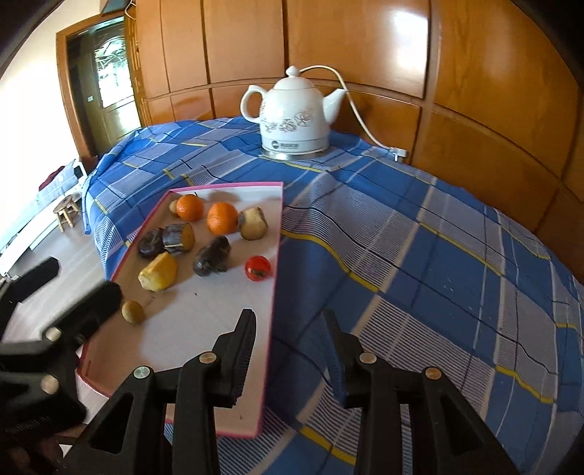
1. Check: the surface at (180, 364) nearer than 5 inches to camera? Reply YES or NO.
NO.
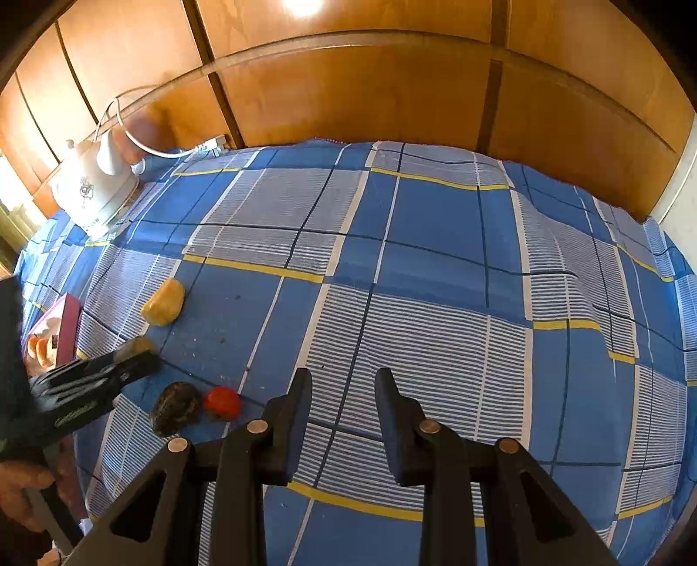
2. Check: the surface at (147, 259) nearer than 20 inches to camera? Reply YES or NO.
YES.
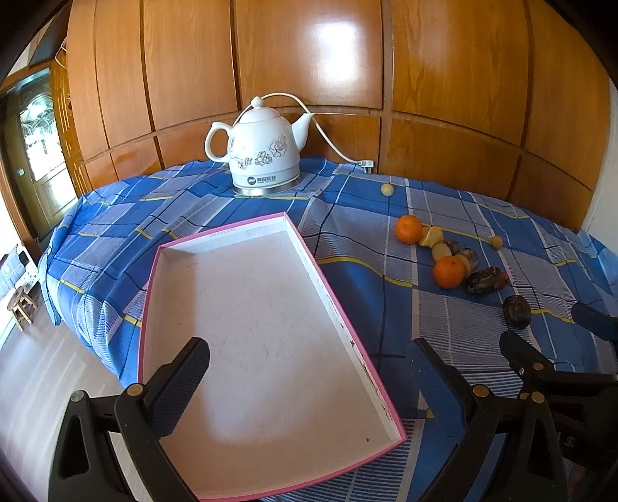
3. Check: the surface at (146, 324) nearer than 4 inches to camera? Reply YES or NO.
NO.
